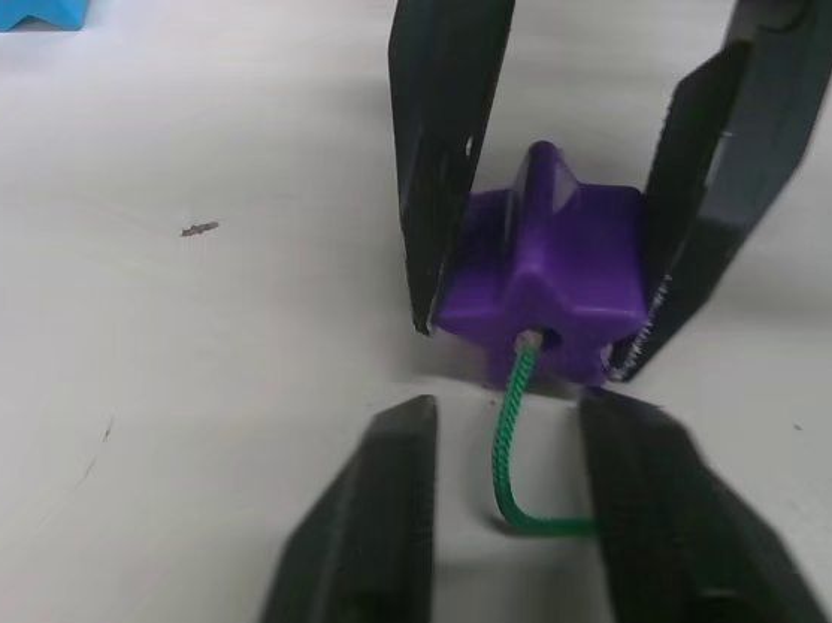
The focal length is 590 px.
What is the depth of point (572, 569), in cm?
8.9
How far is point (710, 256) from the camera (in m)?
0.080
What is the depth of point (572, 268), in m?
0.085
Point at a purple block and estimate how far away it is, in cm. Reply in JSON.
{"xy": [544, 283], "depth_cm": 8.2}
